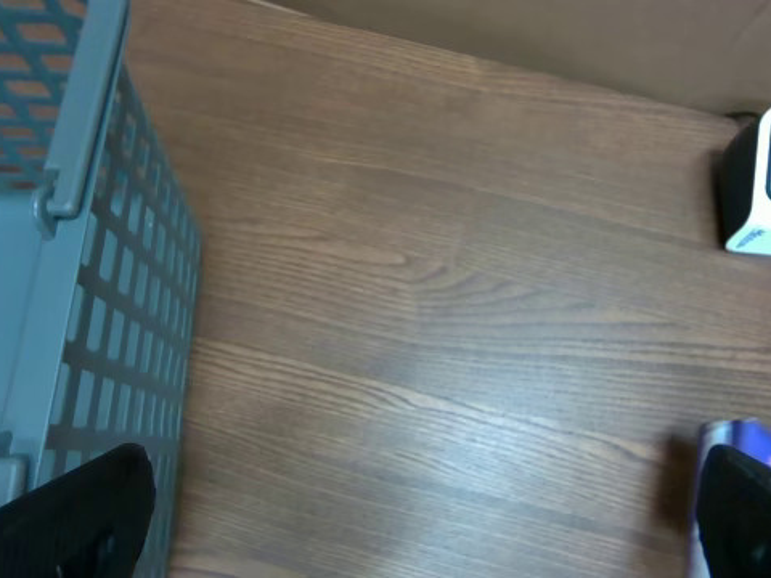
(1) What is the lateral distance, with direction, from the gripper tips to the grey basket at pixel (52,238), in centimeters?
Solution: Best guess: 14.6 centimeters left.
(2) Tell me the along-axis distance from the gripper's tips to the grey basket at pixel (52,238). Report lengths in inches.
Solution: The grey basket at pixel (52,238) is 4.9 inches ahead.
